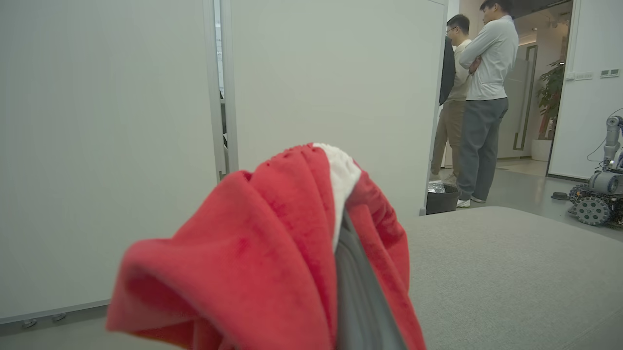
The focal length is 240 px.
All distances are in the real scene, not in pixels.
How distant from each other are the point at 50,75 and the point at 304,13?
2.685 ft

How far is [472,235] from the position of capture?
0.635 meters

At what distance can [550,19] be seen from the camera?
2.907 m

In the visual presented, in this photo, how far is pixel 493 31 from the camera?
161.6 centimetres

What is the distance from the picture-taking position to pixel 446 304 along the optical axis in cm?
39.7

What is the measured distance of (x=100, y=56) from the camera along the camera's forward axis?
26.58 inches

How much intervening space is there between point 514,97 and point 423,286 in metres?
4.398

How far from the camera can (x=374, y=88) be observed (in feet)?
3.365

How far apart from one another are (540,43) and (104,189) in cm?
494.3

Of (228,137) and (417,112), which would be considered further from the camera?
(417,112)

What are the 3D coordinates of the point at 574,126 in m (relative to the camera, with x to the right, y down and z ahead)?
(2.931, -0.539, 2.498)

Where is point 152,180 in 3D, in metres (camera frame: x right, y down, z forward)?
(-0.537, 0.021, 0.797)

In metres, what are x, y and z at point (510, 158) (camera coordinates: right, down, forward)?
(3.215, -0.260, 3.736)

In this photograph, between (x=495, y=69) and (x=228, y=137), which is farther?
(x=495, y=69)

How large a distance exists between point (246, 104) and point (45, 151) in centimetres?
61.7

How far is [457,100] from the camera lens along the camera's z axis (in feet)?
6.640

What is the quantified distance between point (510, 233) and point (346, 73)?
778mm

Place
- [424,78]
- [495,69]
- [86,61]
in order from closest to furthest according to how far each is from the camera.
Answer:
[86,61] → [424,78] → [495,69]

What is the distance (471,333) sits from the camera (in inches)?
13.51

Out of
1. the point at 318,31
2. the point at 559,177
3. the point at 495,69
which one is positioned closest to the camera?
the point at 318,31

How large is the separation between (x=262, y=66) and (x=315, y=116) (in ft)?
0.881

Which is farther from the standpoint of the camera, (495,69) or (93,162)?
(495,69)

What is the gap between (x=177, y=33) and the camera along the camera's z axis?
73.9 centimetres
